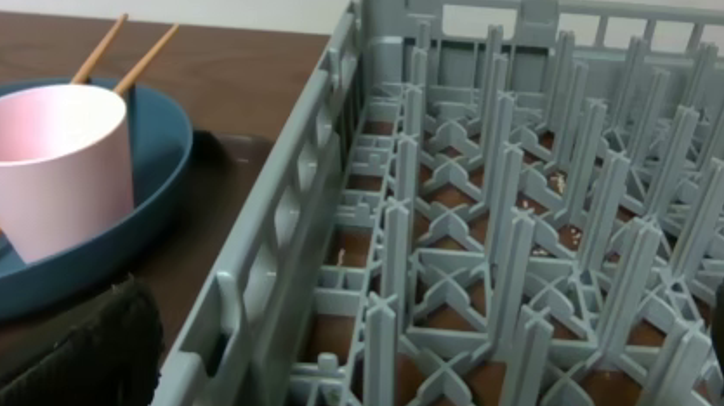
If the image centre were the origin and the x-axis pointed right, would the dark blue plate at 6,288's x value be positive or negative?
(A) negative (B) positive
-> (A)
Which way should the camera pan to bring the dark blue plate at 6,288 to the centre of the view, left or right?
(A) left (B) right
-> (A)
